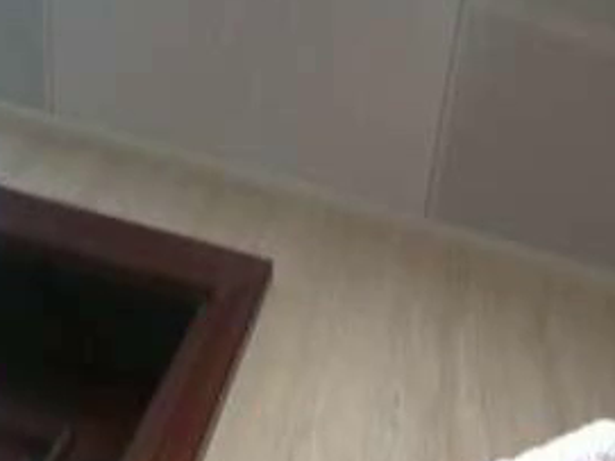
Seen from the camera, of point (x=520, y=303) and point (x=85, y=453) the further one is point (x=520, y=303).
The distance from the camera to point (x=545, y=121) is 110.8cm.
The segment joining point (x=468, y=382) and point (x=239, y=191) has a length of 45.6cm.
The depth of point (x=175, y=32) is 118.8cm.
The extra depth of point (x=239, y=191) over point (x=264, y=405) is 35.9cm.
